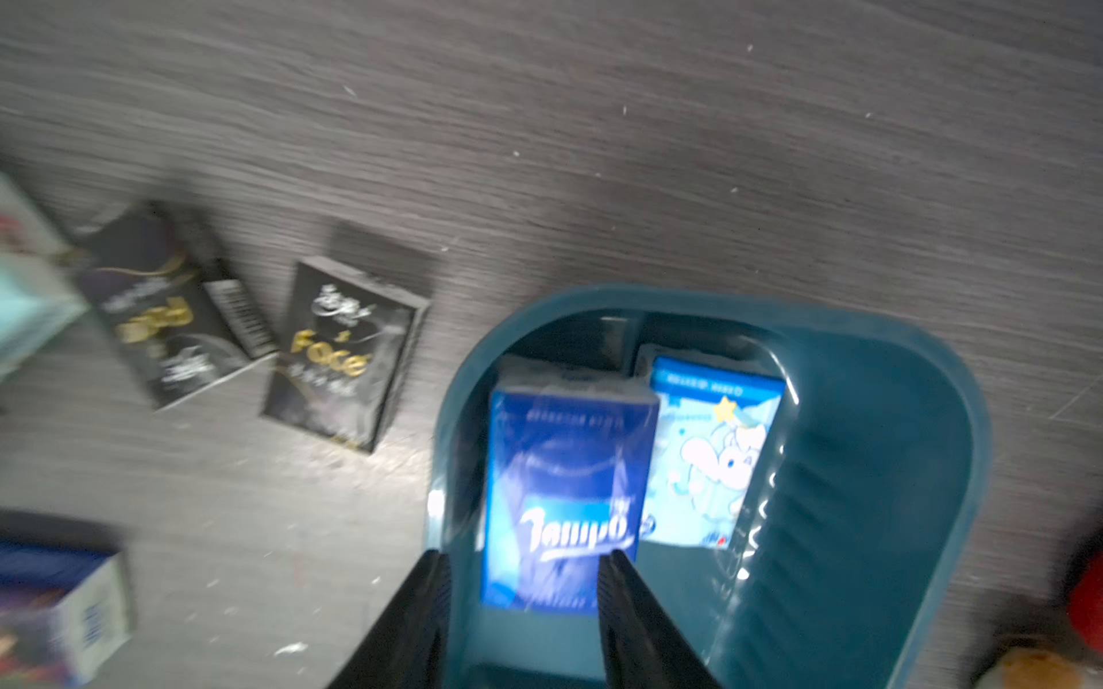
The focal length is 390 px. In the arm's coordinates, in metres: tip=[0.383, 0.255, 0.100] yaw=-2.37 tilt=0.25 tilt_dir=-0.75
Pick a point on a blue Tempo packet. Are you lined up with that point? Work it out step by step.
Blue Tempo packet: at (567, 477)
Going straight down, the gripper lands at: (537, 502)
Offset right in the image ≈ 0.009 m
Offset up in the image ≈ 0.008 m
Image right, in the arm's axes = (cos(yaw), sin(yaw)) = (cos(-2.37), sin(-2.37)) = (-0.717, -0.697)
Image up, in the arm's axes = (-sin(yaw), cos(yaw)) = (0.697, -0.717)
Move = offset right × image right + offset up × image up = 0.009 × (-0.717, -0.697) + 0.008 × (0.697, -0.717) = (-0.001, -0.012) m
Target = tip + move = (0.383, 0.255) + (-0.001, -0.012) = (0.382, 0.243) m
Distance to move = √((-0.001)² + (-0.012)²) = 0.012 m
Lined up (within 0.02 m)? 0.012 < 0.02, so yes
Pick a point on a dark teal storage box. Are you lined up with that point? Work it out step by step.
Dark teal storage box: at (895, 477)
Going straight down, the gripper lands at: (537, 502)
Offset right in the image ≈ 0.124 m
Offset up in the image ≈ 0.001 m
Image right, in the arm's axes = (cos(yaw), sin(yaw)) = (cos(-2.37), sin(-2.37)) = (-0.717, -0.697)
Image up, in the arm's axes = (-sin(yaw), cos(yaw)) = (0.697, -0.717)
Move = offset right × image right + offset up × image up = 0.124 × (-0.717, -0.697) + 0.001 × (0.697, -0.717) = (-0.088, -0.087) m
Target = tip + move = (0.383, 0.255) + (-0.088, -0.087) = (0.295, 0.168) m
Distance to move = √((-0.088)² + (-0.087)²) = 0.124 m
Lined up (within 0.02 m)? 0.124 ≥ 0.02, so no
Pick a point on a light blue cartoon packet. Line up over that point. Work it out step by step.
Light blue cartoon packet: at (710, 454)
Going straight down, the gripper lands at: (537, 502)
Offset right in the image ≈ 0.066 m
Offset up in the image ≈ 0.000 m
Image right, in the arm's axes = (cos(yaw), sin(yaw)) = (cos(-2.37), sin(-2.37)) = (-0.717, -0.697)
Image up, in the arm's axes = (-sin(yaw), cos(yaw)) = (0.697, -0.717)
Move = offset right × image right + offset up × image up = 0.066 × (-0.717, -0.697) + 0.000 × (0.697, -0.717) = (-0.047, -0.046) m
Target = tip + move = (0.383, 0.255) + (-0.047, -0.046) = (0.336, 0.209) m
Distance to move = √((-0.047)² + (-0.046)²) = 0.066 m
Lined up before moving (within 0.02 m)? 0.066 ≥ 0.02, so no
